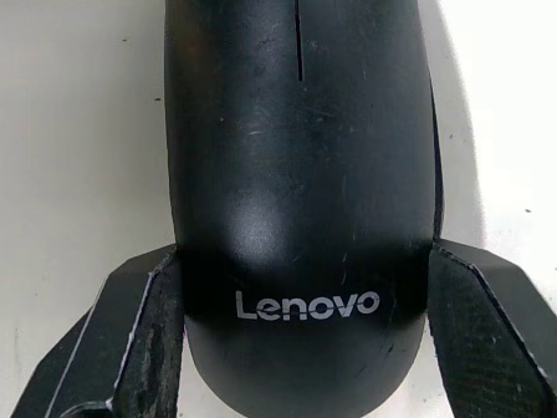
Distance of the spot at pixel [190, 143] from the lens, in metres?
Around 0.094 meters
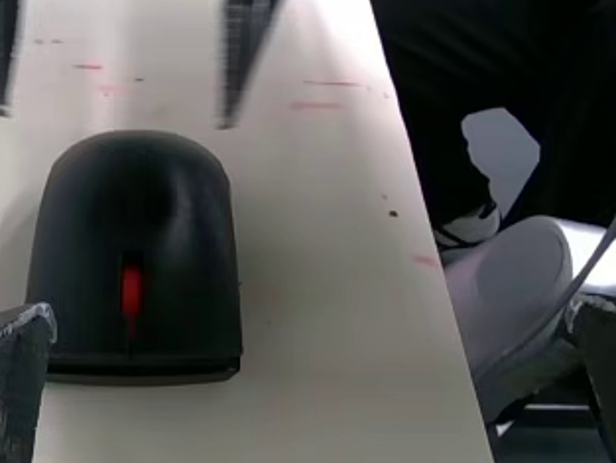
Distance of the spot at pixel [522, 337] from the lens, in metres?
Around 0.455 meters
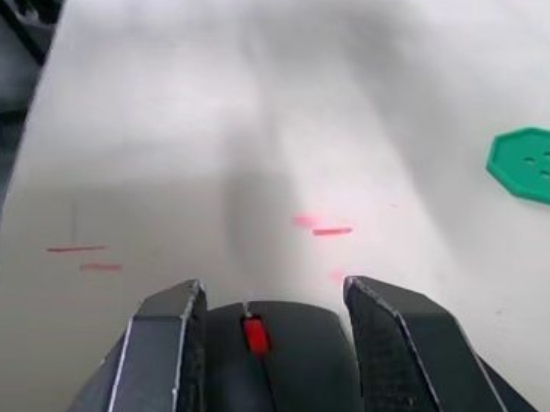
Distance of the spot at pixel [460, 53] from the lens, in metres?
Around 0.319 meters
